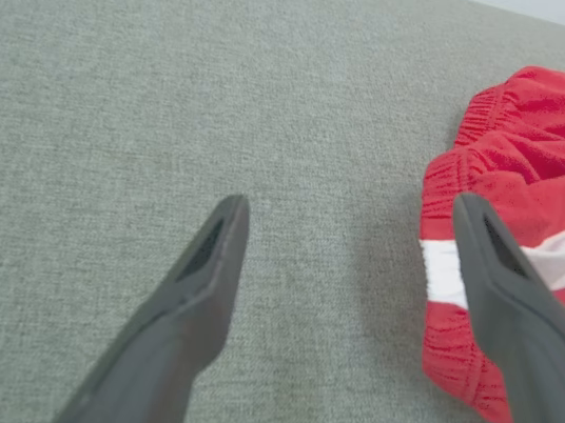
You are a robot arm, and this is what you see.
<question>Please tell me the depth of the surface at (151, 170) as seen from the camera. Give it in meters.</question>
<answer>0.193 meters</answer>
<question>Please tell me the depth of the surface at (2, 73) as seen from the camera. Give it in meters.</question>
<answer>0.206 meters</answer>
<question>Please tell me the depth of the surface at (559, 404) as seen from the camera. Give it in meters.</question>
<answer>0.063 meters</answer>
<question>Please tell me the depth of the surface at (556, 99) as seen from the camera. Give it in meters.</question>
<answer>0.236 meters</answer>
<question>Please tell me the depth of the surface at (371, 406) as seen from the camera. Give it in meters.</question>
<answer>0.163 meters</answer>
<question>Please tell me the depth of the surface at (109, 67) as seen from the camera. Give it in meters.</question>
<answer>0.221 meters</answer>
